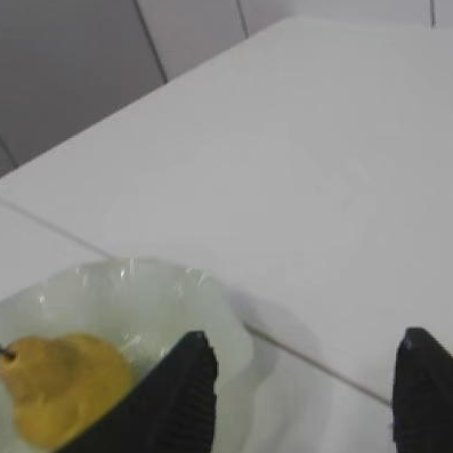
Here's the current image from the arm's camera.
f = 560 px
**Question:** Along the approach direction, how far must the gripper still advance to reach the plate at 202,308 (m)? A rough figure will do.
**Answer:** 0.23m

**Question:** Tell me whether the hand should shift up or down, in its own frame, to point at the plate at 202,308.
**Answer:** Down

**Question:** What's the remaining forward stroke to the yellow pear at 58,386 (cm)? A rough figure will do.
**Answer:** 16cm

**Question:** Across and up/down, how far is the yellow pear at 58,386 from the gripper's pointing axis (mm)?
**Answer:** 137mm left and 145mm down

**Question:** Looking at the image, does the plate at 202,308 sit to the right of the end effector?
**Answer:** No

